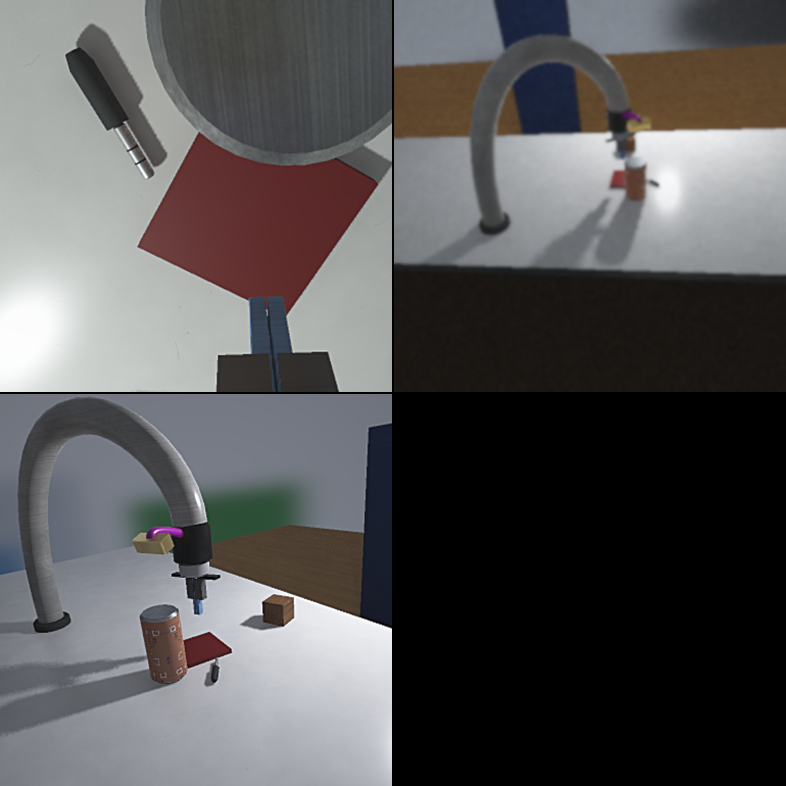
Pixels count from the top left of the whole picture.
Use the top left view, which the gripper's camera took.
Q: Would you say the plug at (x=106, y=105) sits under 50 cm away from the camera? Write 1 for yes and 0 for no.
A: 1
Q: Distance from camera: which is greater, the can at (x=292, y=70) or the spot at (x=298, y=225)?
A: the spot at (x=298, y=225)
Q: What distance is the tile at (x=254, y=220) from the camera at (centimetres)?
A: 23.1 cm
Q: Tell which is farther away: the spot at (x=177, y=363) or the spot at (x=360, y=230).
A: the spot at (x=177, y=363)
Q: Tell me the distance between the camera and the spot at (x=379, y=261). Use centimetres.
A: 24.2 cm
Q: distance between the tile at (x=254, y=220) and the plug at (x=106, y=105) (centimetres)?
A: 9.2 cm
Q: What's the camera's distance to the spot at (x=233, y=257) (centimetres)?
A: 23.9 cm
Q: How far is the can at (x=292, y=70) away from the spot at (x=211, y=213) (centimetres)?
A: 14.1 cm
